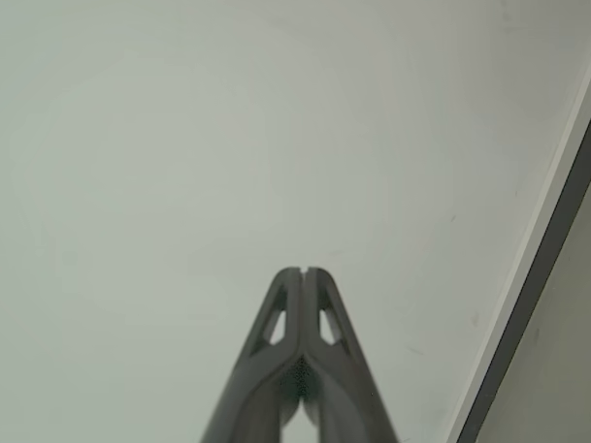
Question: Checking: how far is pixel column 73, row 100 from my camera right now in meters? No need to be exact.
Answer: 0.63 m

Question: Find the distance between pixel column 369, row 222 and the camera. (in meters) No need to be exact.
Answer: 0.73 m

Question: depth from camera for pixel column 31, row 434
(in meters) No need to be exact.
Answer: 0.93 m

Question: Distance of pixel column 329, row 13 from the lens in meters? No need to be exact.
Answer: 0.59 m

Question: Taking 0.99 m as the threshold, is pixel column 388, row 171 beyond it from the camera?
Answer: No

